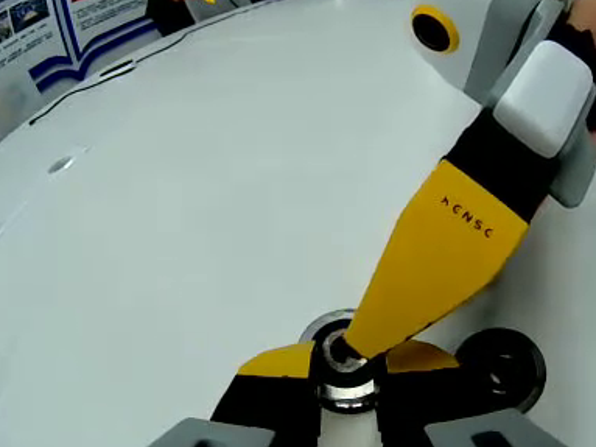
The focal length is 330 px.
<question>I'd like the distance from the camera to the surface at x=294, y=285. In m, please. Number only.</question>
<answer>0.179</answer>
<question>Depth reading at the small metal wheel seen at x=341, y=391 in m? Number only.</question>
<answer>0.115</answer>
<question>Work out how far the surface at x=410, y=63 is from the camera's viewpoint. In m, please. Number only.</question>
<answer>0.394</answer>
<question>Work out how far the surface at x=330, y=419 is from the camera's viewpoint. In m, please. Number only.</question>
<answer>0.124</answer>
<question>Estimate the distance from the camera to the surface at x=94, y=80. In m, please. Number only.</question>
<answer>0.735</answer>
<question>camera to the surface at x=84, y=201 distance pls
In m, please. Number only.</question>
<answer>0.285</answer>
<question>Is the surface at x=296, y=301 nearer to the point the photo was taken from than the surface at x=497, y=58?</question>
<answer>No.</answer>
